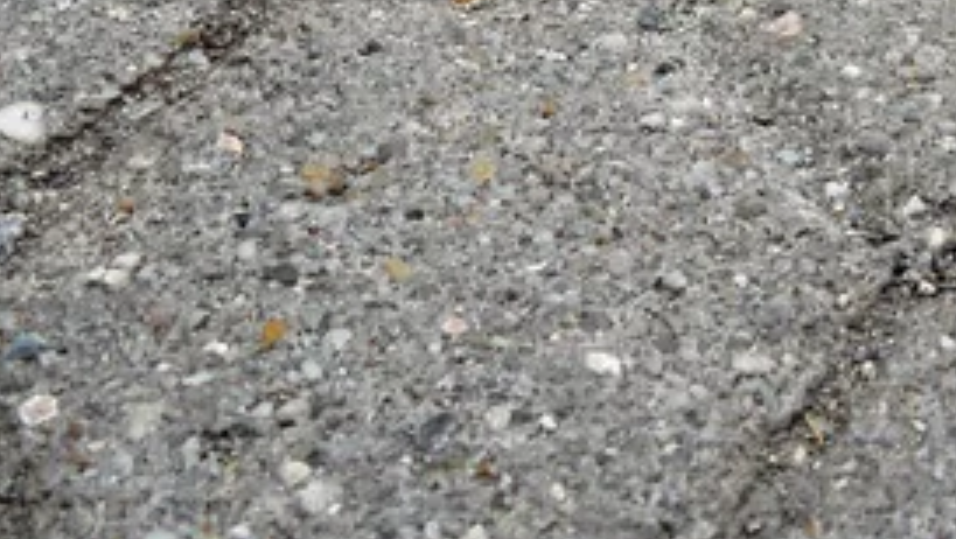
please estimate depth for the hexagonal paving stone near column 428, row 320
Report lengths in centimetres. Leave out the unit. 66.5
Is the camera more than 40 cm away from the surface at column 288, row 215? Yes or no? yes
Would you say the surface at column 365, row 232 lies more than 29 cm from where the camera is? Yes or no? yes
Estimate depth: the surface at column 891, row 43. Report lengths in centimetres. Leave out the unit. 76.1
